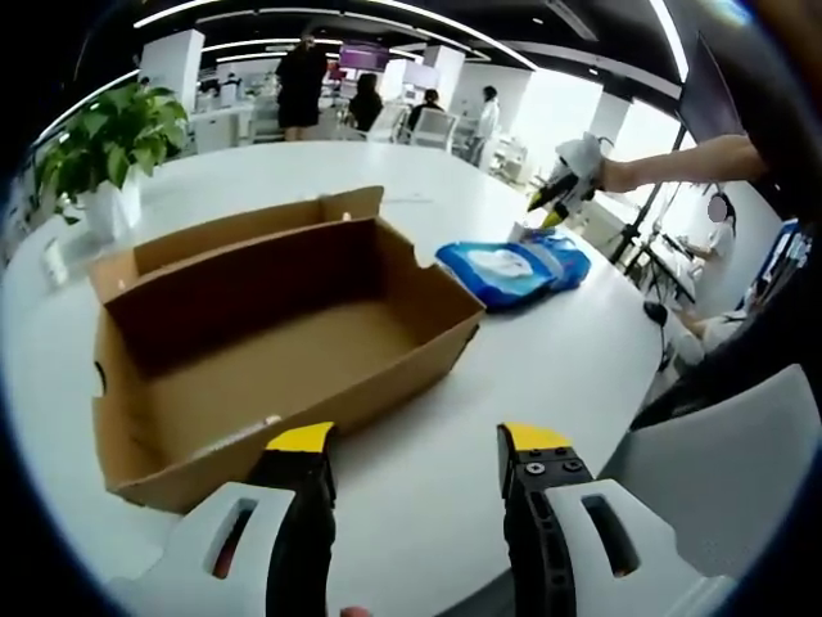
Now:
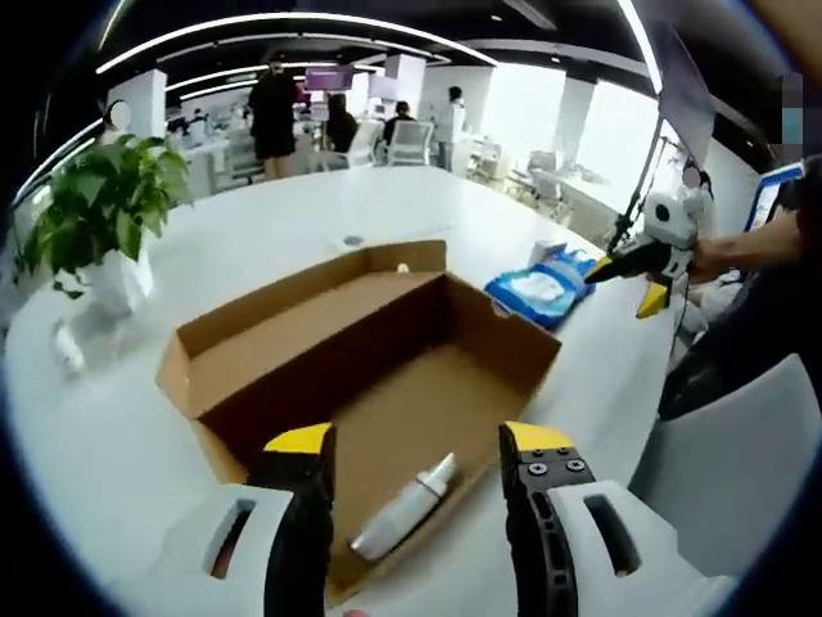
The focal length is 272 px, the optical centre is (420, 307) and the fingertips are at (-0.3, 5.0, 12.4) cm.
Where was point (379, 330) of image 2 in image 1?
[297, 262]
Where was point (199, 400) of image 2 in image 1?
[115, 293]
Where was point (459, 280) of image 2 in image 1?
[387, 226]
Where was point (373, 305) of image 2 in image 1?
[285, 234]
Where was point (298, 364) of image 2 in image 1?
[204, 271]
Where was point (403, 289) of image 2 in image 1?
[323, 224]
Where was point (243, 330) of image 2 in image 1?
[189, 256]
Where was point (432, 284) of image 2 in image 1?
[356, 225]
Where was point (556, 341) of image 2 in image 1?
[477, 302]
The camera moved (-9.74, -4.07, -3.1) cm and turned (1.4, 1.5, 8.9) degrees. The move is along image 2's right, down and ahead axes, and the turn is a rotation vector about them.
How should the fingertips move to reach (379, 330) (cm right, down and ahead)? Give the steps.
Same point in image 1: (297, 262)
Lens distortion: too large to triangulate
Estimated depth ≈ 26.7 cm
Right of the camera = (x − centre x) × depth ÷ focal length = (379 − 420) × 26.7 ÷ 272 = -4.0 cm
Down from the camera = (y − centre y) × depth ÷ focal length = (330 − 307) × 26.7 ÷ 272 = 2.3 cm
Offset = (right, down, depth) − fingertips = (-4.0, 2.3, 26.7) − (-0.3, 5.0, 12.4) = (-3.7, -2.7, 14.3) cm
Would the fingertips close on that exact spot? no
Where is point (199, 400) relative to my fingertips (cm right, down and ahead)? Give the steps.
Same point in image 1: (115, 293)
Lens distortion: too large to triangulate
Estimated depth ≈ 15.0 cm
Right of the camera ≈ -17.2 cm
Down from the camera ≈ 7.2 cm
Offset = (right, down, depth) − fingertips = (-17.2, 7.2, 15.0) − (-0.3, 5.0, 12.4) = (-16.9, 2.2, 2.6) cm
Would the fingertips close on that exact spot? no
